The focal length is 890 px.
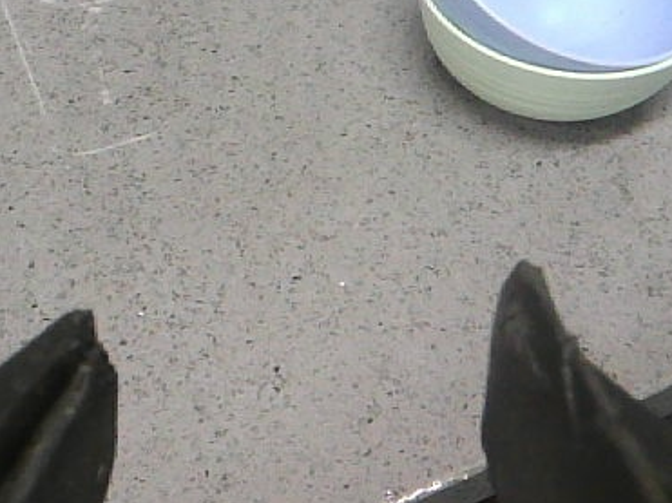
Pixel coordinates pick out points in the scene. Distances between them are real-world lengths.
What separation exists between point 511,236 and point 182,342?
0.474ft

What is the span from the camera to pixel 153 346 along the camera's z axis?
34.5 centimetres

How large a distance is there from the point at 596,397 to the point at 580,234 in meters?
0.30

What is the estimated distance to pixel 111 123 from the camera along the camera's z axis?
41.1 cm

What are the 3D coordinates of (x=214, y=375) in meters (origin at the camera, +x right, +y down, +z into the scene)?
(-0.046, 0.047, 0.339)

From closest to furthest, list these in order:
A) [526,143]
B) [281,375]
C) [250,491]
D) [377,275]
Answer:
1. [250,491]
2. [281,375]
3. [377,275]
4. [526,143]

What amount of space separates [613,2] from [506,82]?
0.336 ft

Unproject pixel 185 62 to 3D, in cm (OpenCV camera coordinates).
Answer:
(-7.5, -9.4, 43.6)

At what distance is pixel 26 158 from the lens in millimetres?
397

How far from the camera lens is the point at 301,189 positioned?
391mm

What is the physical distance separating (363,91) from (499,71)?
0.08 meters

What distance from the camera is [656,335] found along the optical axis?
1.164ft

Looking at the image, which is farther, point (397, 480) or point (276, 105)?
point (276, 105)

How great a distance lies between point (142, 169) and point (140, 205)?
2.1 centimetres

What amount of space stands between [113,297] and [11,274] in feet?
0.14

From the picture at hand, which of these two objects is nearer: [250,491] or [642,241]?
[250,491]

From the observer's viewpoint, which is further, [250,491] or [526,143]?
[526,143]

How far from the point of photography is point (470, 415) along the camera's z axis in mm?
332

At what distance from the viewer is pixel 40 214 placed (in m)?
0.38

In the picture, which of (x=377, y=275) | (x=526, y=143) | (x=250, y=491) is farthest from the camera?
(x=526, y=143)

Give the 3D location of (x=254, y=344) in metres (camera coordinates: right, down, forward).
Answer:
(-0.032, 0.036, 0.347)

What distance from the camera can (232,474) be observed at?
0.32m

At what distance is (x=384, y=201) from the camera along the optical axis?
15.30 inches
